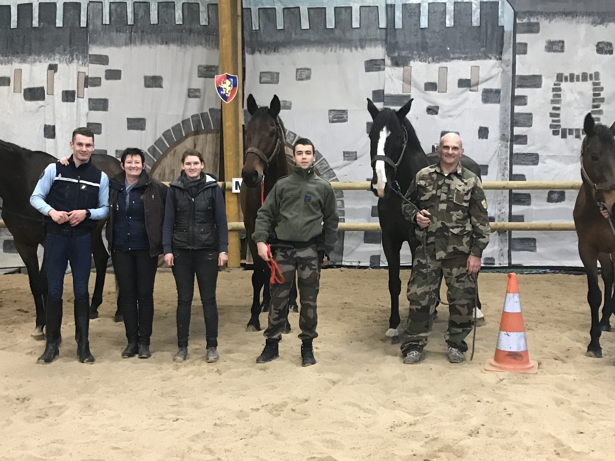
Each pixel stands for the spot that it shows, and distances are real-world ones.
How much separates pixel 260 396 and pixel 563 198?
6.03 meters

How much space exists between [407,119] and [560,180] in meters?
4.00

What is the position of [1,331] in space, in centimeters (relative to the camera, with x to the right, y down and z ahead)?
(-270, 89, 499)

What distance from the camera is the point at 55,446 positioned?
9.29 feet

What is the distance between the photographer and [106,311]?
227 inches

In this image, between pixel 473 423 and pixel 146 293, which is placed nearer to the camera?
pixel 473 423

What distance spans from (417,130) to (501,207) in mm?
1623

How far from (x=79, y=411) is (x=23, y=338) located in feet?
5.93

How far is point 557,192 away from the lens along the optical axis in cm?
778

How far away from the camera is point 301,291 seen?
4050 millimetres

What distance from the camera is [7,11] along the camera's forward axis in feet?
26.8

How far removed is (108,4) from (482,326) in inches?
267

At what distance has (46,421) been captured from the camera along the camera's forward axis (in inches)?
124

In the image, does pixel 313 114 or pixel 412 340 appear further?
pixel 313 114

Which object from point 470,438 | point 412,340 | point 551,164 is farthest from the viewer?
point 551,164

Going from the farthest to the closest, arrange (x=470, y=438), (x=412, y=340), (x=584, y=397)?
(x=412, y=340), (x=584, y=397), (x=470, y=438)

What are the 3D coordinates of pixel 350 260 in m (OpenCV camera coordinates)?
(0.63, 0.44, 8.08)

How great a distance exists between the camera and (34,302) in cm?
611

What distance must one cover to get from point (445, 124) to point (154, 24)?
440cm

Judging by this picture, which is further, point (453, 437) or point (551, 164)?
point (551, 164)

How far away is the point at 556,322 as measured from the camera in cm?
510

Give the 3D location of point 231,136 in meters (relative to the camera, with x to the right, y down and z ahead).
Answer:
(-1.05, -1.30, 7.76)

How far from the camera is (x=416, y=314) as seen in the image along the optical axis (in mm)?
4065
